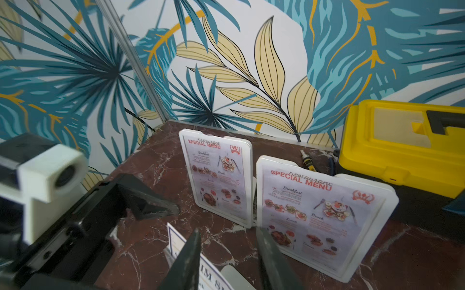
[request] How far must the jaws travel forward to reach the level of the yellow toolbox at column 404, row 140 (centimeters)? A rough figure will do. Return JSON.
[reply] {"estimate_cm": 18}
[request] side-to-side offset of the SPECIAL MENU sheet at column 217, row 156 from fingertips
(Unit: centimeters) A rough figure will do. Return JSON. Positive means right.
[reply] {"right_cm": -3}
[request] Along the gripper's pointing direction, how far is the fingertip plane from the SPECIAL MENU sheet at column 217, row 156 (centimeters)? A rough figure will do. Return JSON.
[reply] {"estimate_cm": 23}
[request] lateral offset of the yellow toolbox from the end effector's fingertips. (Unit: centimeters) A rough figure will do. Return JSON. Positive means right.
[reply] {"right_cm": 29}
